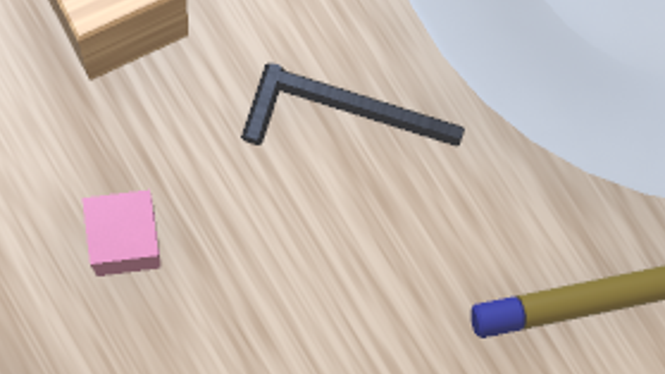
Q: how far away is the hex key at (337, 101) from the spot at (272, 148)
Give it in m.
A: About 0.024 metres
Q: How much distance separates the camera from the spot at (651, 277), in m?
A: About 0.337 metres
Q: Need depth of the spot at (191, 217) from the camera. Give it in m.
A: About 0.338 metres
Q: Let me know the depth of the block at (122, 232). Give it in m.
A: About 0.316 metres
Q: What is the direct line distance between the block at (122, 232) and the spot at (301, 201), in m?
A: About 0.056 metres
Q: From this vantage point, how far off is the hex key at (337, 101), in m?
A: About 0.346 metres
